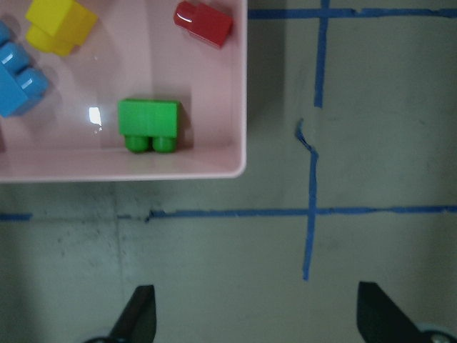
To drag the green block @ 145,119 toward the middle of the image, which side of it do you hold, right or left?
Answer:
Right
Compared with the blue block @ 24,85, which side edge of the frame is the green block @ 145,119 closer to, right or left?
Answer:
Right
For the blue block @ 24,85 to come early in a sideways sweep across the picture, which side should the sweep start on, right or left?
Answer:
Left
